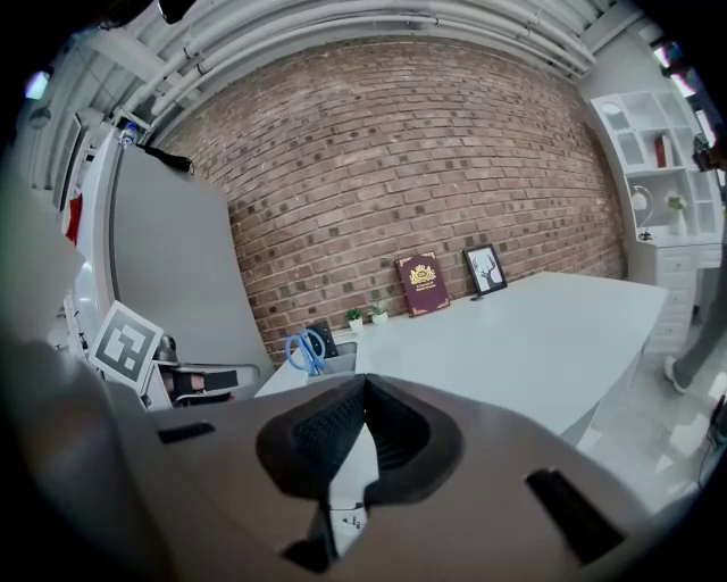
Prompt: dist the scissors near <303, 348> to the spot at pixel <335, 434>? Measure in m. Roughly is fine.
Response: roughly 0.23 m

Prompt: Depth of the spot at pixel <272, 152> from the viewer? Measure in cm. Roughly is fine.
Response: roughly 64 cm

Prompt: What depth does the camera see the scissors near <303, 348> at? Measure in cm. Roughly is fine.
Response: roughly 28 cm

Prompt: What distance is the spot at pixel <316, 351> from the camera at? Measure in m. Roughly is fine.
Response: roughly 0.31 m

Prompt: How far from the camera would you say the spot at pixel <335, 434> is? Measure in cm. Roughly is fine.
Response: roughly 7 cm

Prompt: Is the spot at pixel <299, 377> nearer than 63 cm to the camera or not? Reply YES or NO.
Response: YES

